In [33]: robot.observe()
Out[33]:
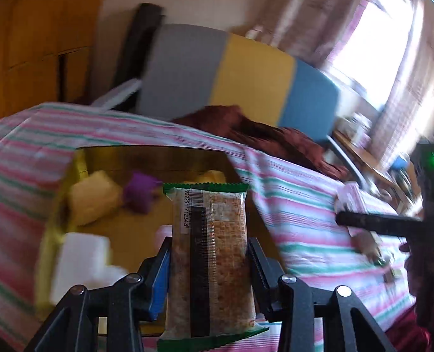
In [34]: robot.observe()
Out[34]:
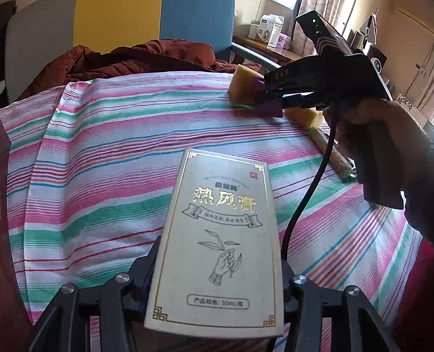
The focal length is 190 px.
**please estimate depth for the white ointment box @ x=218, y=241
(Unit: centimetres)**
8.3cm.

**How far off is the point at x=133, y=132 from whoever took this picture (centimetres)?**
19.2cm.

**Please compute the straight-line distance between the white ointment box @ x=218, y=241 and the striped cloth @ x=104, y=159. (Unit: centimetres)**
13.7cm.

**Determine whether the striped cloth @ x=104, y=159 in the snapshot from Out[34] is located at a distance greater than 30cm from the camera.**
No.

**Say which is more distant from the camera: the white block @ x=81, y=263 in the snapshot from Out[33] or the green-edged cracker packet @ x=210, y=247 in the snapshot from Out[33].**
The white block.

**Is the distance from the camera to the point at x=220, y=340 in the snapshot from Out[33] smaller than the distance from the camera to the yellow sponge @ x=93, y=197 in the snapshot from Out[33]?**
Yes.

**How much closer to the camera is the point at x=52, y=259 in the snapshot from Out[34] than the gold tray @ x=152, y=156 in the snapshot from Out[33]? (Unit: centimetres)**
23.8cm.

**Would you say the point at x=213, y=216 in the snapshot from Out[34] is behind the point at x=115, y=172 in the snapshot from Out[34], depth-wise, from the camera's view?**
No.

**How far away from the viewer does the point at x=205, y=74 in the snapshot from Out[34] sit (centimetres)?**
36.3cm.

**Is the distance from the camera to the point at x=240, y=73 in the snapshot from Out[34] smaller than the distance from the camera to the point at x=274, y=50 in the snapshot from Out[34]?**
Yes.

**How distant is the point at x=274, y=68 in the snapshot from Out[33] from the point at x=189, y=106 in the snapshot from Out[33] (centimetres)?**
50.5cm.

